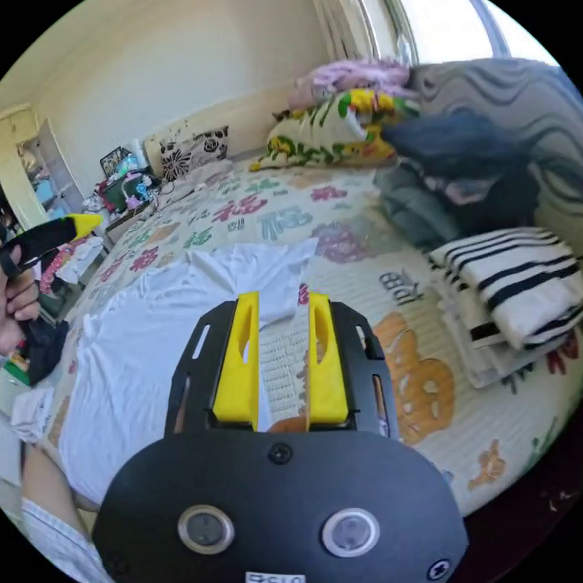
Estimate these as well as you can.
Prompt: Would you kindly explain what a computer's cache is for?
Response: A cache keeps frequently used data close at hand so that the computer can get to it more quickly.

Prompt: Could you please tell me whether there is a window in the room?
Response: Yes, there is.

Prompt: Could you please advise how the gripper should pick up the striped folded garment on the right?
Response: Grip it gently through all its layers at a folded edge and lift it slowly, keeping it level so that it stays folded.

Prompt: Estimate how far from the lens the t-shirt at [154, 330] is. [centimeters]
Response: approximately 33.6 cm

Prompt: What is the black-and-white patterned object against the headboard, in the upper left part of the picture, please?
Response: A pillow or cushion.

